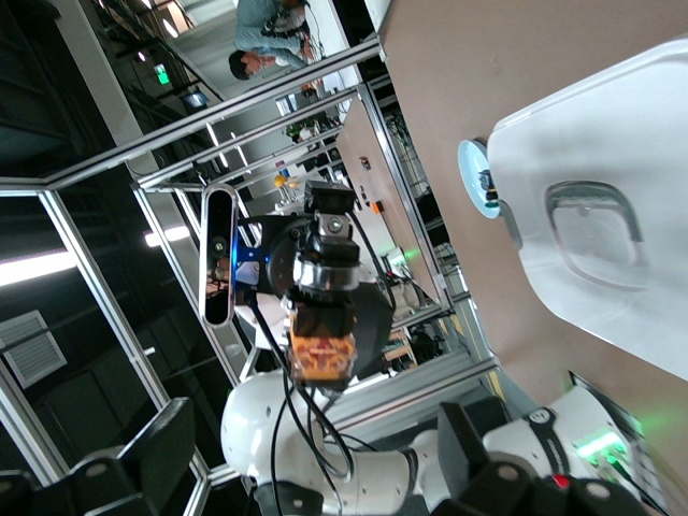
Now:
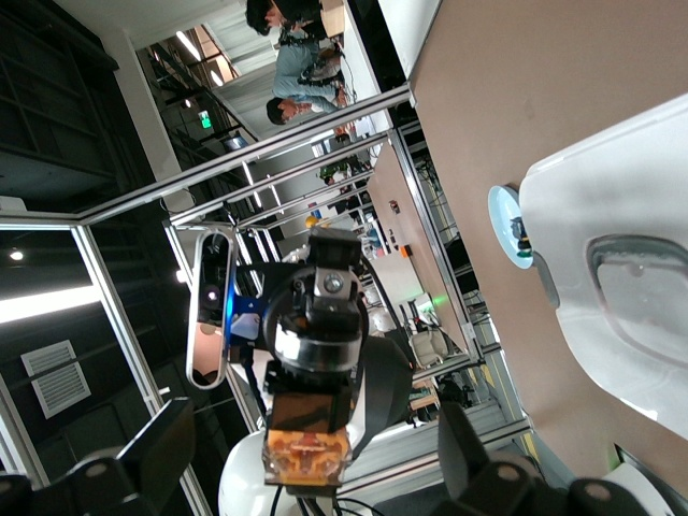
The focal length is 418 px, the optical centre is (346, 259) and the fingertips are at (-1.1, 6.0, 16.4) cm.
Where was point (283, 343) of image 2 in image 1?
[300, 271]
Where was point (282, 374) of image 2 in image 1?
[300, 297]
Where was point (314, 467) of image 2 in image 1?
[328, 365]
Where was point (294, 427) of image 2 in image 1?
[312, 334]
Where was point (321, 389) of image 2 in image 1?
[332, 305]
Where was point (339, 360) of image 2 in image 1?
[345, 282]
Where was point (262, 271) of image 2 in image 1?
[260, 223]
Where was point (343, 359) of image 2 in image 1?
[348, 281]
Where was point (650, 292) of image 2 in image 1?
[594, 229]
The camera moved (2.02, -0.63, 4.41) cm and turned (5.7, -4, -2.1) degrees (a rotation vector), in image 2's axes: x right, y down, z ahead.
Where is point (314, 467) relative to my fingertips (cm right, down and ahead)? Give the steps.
Same point in image 1: (328, 365)
Lens distortion: small
Without the rotation = (328, 365) rotated by (-5.7, 4, 2.1) degrees = (352, 410)
Parallax in y = 410 − 467 = -57 px
Pixels from centre = 410 − 259 = 151 px
Depth = (focal length × move down − pixels from centre × move ahead) ÷ parallax = (418 × (-0.63) − 151 × 4.41) ÷ (-57) = (-263.34 − 665.91) ÷ (-57) = -929.25 ÷ (-57) = 16.3 cm
Right of the camera = (x − centre x) × depth ÷ focal length = (314 − 346) × 16.3 ÷ 418 = -1.2 cm
Down from the camera = (y − centre y) × depth ÷ focal length = (467 − 259) × 16.3 ÷ 418 = 8.1 cm
Offset = (right, down, depth) − fingertips = (-1.2, 8.1, 16.3) − (-1.1, 6.0, 16.4) = (-0.1, 2.1, -0.1) cm
Is that point where the fingertips would close? no
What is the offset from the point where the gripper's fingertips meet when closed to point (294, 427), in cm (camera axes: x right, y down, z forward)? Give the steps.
Same point in image 1: (312, 334)
Lens distortion: small
Without the rotation = (312, 334) rotated by (-5.7, 4, 2.1) degrees = (337, 377)
Parallax in y = 377 − 427 = -50 px
Pixels from centre = 377 − 259 = 118 px
Depth = (focal length × move down − pixels from centre × move ahead) ÷ parallax = (418 × (-0.63) − 118 × 4.41) ÷ (-50) = (-263.34 − 520.38) ÷ (-50) = -783.72 ÷ (-50) = 15.7 cm
Right of the camera = (x − centre x) × depth ÷ focal length = (294 − 346) × 15.7 ÷ 418 = -2.0 cm
Down from the camera = (y − centre y) × depth ÷ focal length = (427 − 259) × 15.7 ÷ 418 = 6.3 cm
Offset = (right, down, depth) − fingertips = (-2.0, 6.3, 15.7) − (-1.1, 6.0, 16.4) = (-0.9, 0.3, -0.7) cm
Is that point where the fingertips would close? yes
